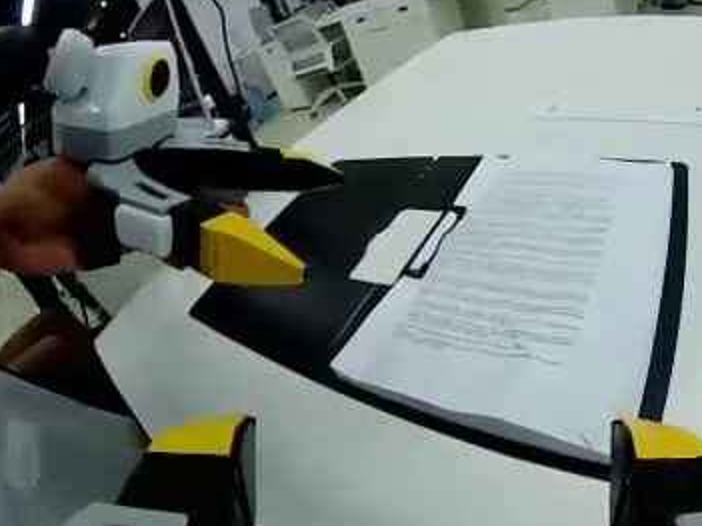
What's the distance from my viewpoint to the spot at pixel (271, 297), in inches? Its depth is about 17.4 in.
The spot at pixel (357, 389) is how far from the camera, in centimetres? Roughly 30.7 cm.
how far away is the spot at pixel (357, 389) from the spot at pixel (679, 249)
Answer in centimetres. They're about 27.4 cm apart.
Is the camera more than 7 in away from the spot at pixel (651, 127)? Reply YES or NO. YES
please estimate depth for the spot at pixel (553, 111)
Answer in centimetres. The spot at pixel (553, 111) sits about 49.8 cm away.
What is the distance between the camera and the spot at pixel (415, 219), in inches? Looks like 17.2 in.
